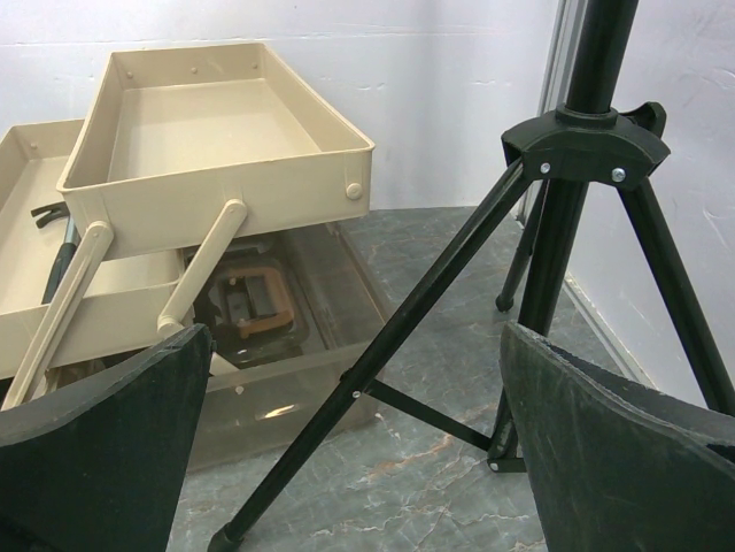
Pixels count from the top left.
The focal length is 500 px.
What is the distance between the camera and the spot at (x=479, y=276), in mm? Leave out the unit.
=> 585
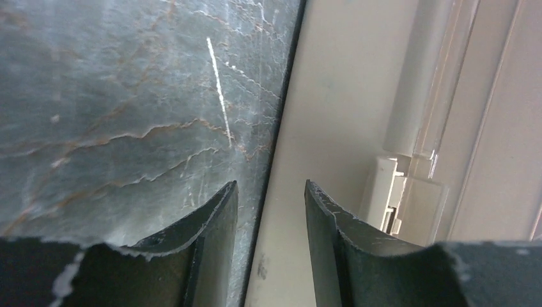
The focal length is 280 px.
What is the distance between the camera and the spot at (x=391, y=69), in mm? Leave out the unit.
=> 206
